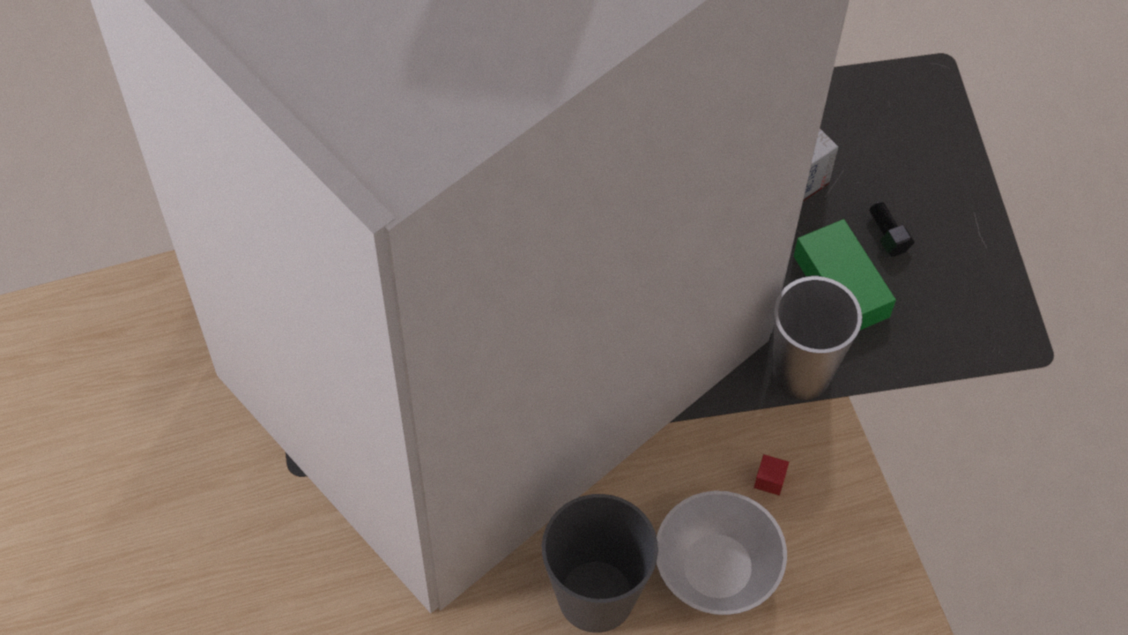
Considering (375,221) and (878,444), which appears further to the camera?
(878,444)

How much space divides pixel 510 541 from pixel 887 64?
62.2cm

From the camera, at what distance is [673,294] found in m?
1.371

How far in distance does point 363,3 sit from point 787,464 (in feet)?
2.136

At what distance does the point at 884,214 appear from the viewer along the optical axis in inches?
65.85

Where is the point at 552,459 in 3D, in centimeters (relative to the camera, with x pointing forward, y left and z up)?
(143.7, 0.9, -11.1)

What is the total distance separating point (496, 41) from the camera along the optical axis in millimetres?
1048

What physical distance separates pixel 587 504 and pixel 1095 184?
1.579 m

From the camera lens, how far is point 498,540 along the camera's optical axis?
1483 millimetres

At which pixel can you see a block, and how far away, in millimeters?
(847, 268), 1630 millimeters

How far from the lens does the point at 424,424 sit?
1207 millimetres

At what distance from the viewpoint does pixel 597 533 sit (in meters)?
1.484

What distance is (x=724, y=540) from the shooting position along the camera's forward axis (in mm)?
1534

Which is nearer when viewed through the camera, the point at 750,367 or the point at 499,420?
the point at 499,420

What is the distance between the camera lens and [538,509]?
150.0cm

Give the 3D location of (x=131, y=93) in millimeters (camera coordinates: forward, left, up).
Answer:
(1219, 288, 149)

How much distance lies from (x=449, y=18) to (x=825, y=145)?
672 mm

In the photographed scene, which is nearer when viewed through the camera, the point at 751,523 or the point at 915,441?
the point at 751,523

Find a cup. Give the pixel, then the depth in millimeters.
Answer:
(598, 559), 1520 millimeters
